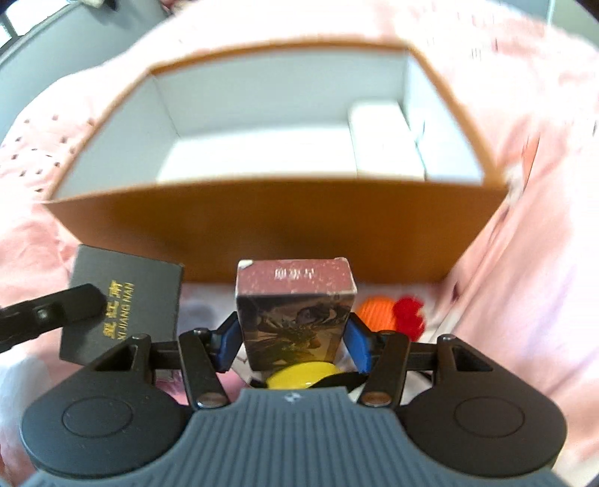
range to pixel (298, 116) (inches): 11.6
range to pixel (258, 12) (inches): 14.2
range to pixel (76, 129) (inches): 14.2
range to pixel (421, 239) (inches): 6.1
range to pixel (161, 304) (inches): 6.1
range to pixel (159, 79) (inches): 9.7
